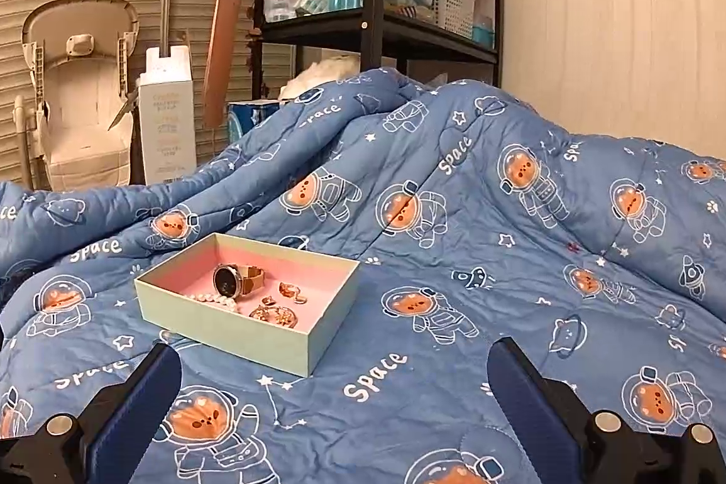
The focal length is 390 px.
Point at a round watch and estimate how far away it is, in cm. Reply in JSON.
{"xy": [232, 281], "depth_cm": 41.6}
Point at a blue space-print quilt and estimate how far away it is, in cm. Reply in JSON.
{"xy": [407, 443], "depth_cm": 25.0}
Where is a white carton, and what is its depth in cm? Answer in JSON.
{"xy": [166, 83], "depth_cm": 67.9}
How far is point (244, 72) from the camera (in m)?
1.664
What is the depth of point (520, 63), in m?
1.260
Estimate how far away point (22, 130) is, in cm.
99.5
